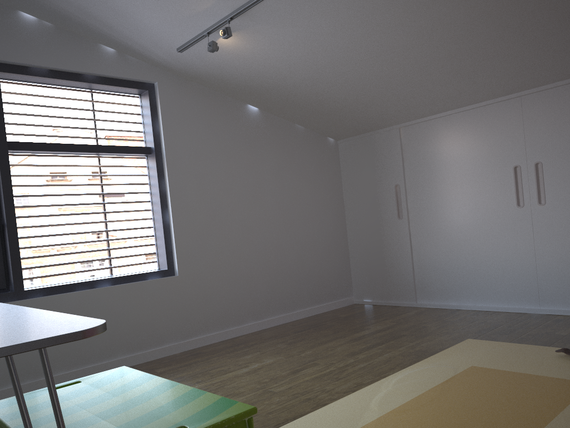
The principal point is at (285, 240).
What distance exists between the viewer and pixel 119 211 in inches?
149

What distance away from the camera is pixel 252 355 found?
3.55 meters

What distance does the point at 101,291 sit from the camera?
3.48 meters

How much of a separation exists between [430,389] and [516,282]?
2.02 m

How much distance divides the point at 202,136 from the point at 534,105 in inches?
105

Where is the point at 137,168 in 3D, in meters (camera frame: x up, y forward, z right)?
(0.57, 3.91, -1.17)

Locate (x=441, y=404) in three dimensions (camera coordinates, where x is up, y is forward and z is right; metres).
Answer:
(-0.75, 2.26, 0.72)

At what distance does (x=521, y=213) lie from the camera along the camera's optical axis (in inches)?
157

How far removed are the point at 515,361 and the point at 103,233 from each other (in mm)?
2906

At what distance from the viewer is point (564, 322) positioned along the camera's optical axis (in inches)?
141

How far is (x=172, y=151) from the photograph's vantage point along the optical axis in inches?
155

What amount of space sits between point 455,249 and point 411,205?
60 cm

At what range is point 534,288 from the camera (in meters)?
3.96

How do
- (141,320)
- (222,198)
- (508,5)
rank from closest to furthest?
(508,5) < (141,320) < (222,198)

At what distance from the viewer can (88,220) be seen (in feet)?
11.9

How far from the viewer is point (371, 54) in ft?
11.4

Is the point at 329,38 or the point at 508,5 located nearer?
the point at 508,5

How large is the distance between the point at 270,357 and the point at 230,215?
138 centimetres

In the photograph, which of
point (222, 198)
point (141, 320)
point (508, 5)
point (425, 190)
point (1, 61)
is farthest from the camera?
point (425, 190)

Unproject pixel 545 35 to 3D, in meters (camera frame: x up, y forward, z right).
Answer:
(1.29, 3.09, 1.63)

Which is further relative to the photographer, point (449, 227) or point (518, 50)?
point (449, 227)

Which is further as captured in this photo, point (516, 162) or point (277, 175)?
point (277, 175)

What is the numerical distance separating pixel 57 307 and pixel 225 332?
4.54 ft
